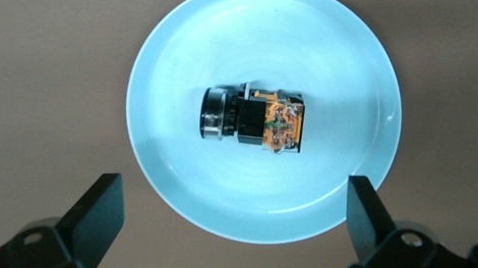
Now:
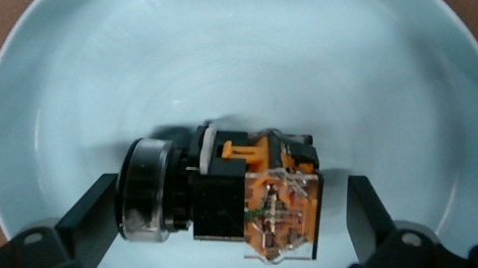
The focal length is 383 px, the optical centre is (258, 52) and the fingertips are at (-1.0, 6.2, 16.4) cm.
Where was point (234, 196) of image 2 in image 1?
[260, 112]
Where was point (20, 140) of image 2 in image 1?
[143, 90]
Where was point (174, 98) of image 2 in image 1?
[229, 69]
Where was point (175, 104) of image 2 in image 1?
[229, 72]
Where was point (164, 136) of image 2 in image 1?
[223, 88]
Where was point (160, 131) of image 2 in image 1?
[220, 86]
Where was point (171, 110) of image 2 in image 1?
[226, 75]
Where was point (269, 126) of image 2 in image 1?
[279, 87]
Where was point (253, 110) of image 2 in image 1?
[270, 78]
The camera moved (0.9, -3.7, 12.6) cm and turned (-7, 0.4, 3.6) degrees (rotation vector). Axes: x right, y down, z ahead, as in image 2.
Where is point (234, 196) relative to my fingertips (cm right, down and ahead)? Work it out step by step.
In image 1: (260, 112)
Lens distortion: small
Without the rotation = (260, 112) rotated by (7, -0.4, -3.6) degrees = (260, 65)
Disparity in y = 65 - 196 = -131 px
Pixels from centre = 65 - 52 = 13 px
Depth = (focal length * move down - pixels from centre * move ahead) / disparity = (383 * (-3.7) - 13 * 12.6) / (-131) = (-1417.1 - 163.8) / (-131) = -1580.9 / (-131) = 12.1 cm
Right of the camera = (x - centre x) * depth / focal length = (234 - 258) * 12.1 / 383 = -0.8 cm
Down from the camera = (y - centre y) * depth / focal length = (196 - 52) * 12.1 / 383 = 4.5 cm
From the fingertips = (right, down, depth) - fingertips = (-0.8, 4.5, 12.1) - (-1.0, 6.2, 16.4) = (0.2, -1.7, -4.3) cm
If I closed now, would that point be between the fingertips? no
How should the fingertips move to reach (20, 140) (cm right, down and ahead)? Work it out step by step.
In image 1: (143, 90)
Lens distortion: small
Without the rotation = (143, 90) rotated by (7, -0.4, -3.6) degrees = (142, 50)
Disparity in x = 142 - 20 = 122 px
Pixels from centre = 142 - 258 = -116 px
Depth = (focal length * move right - pixels from centre * move ahead) / disparity = (383 * 0.9 - (-116) * 12.6) / 122 = (344.7 - (-1461.6)) / 122 = 1806.3 / 122 = 14.8 cm
Right of the camera = (x - centre x) * depth / focal length = (20 - 258) * 14.8 / 383 = -9.2 cm
Down from the camera = (y - centre y) * depth / focal length = (140 - 52) * 14.8 / 383 = 3.4 cm
From the fingertips = (right, down, depth) - fingertips = (-9.2, 3.4, 14.8) - (-1.0, 6.2, 16.4) = (-8.2, -2.8, -1.6) cm
If I closed now, would that point be between the fingertips? no
